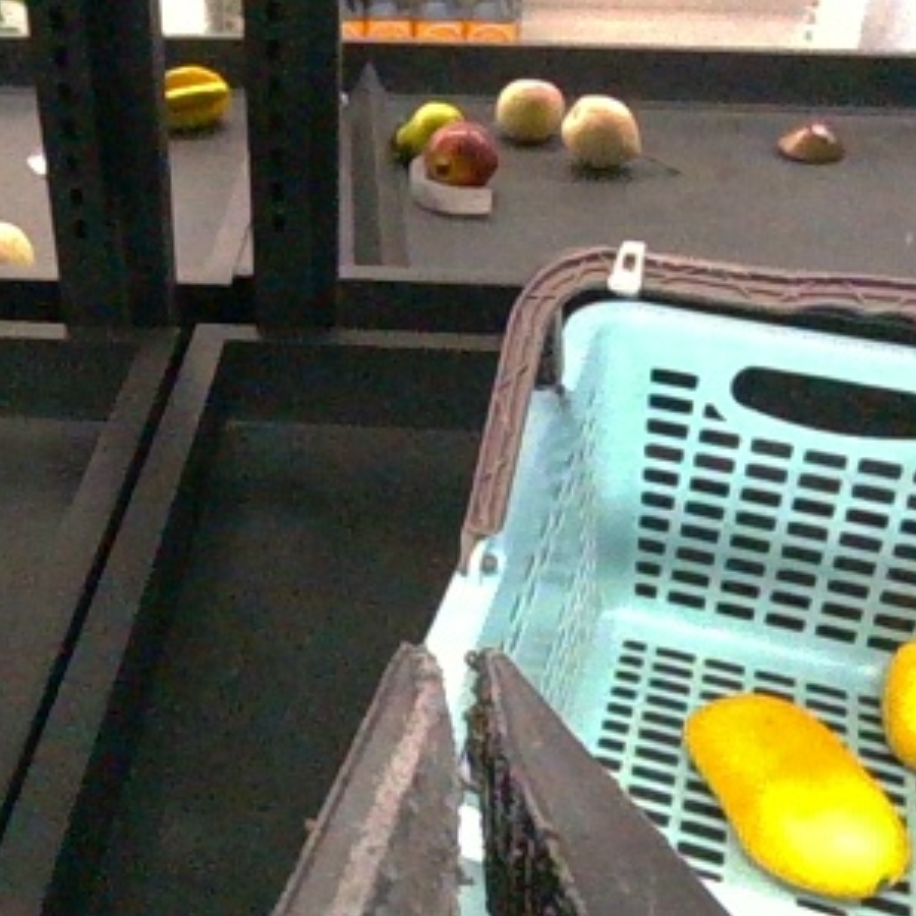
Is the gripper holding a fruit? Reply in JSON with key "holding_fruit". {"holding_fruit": false}
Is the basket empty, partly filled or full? Partly filled
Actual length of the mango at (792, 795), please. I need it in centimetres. roughly 10.7 centimeters
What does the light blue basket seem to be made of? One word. Plastic
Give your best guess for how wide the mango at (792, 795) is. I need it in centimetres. roughly 6.5 centimeters
